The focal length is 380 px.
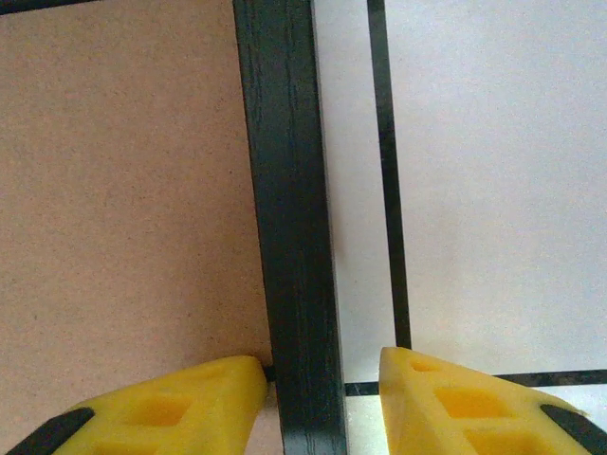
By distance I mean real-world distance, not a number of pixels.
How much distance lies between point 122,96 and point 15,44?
3.0 centimetres

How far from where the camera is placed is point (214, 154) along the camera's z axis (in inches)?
3.52

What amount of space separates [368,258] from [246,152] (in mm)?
39

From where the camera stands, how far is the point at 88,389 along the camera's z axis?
0.338 ft

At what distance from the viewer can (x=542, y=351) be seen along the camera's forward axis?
0.306 feet

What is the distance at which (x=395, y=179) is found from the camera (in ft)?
0.295

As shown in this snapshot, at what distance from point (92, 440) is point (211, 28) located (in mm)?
84

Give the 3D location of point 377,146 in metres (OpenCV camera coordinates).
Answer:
(0.018, -0.020, 0.089)

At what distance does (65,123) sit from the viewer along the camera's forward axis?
0.305 feet

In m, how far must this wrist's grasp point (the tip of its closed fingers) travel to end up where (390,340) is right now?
0.022

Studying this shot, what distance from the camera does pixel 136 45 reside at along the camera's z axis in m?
0.088

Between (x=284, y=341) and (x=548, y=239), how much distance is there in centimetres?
6.7

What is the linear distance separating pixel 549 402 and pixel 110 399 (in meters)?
0.077

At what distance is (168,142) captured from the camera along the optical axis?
0.090m

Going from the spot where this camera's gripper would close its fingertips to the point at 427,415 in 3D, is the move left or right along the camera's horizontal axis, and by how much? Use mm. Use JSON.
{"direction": "right", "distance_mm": 18}

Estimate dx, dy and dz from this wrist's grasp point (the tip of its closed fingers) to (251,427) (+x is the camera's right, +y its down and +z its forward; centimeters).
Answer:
(-1.5, 1.6, 0.2)

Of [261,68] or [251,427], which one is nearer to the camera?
[261,68]

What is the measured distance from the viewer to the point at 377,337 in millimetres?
97

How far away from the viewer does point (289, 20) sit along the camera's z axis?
7.1 cm

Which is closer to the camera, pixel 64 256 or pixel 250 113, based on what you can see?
pixel 250 113

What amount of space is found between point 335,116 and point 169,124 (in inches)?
1.56

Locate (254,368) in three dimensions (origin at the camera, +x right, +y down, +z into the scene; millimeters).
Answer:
(-12, 33, 90)

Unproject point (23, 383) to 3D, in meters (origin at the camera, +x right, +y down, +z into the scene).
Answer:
(-0.080, 0.043, 0.106)
